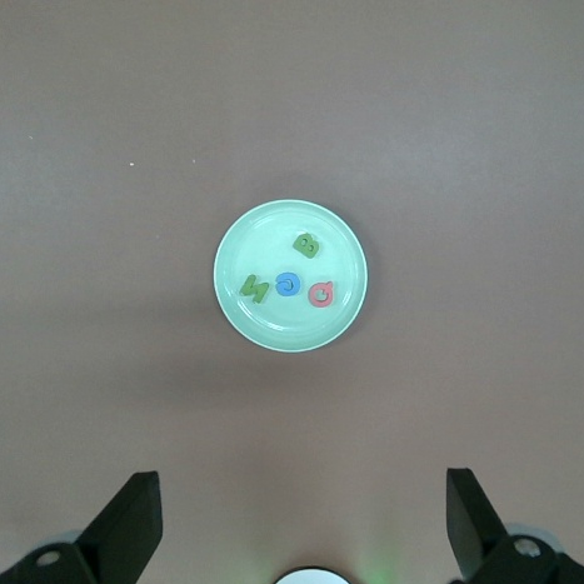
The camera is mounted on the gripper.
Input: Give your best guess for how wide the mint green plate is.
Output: 7.8 inches
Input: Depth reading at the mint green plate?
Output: 25.3 inches
